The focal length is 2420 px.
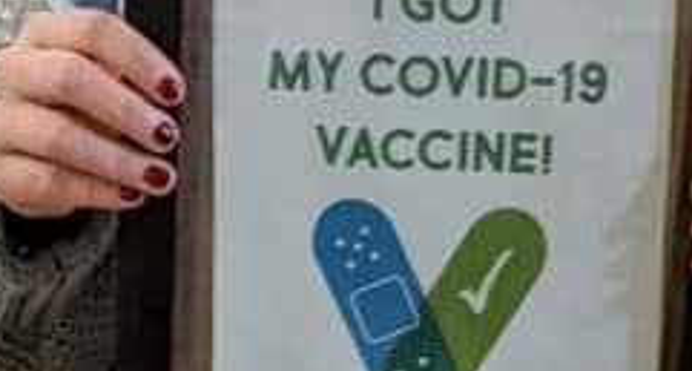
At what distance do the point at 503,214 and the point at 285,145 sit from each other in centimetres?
7

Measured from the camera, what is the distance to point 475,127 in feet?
2.37

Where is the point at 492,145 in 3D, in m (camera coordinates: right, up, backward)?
(0.04, 0.01, -0.73)

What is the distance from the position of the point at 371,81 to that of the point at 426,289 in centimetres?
7

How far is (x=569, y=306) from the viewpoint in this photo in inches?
29.3

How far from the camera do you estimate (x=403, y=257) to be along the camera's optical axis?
29.2 inches

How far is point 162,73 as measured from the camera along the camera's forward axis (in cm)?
71

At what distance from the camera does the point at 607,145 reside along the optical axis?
2.37 feet

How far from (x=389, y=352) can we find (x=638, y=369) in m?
0.08

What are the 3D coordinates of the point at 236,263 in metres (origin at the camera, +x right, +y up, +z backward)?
(-0.03, -0.02, -0.74)

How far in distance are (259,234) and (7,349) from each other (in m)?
0.11

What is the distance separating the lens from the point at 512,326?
75cm

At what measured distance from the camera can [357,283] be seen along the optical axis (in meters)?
0.74

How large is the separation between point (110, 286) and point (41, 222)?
3cm

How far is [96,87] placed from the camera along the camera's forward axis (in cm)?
71

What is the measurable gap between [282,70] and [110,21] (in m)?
0.05

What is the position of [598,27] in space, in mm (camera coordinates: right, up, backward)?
(75, 47, -712)

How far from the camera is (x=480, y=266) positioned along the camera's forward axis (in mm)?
739
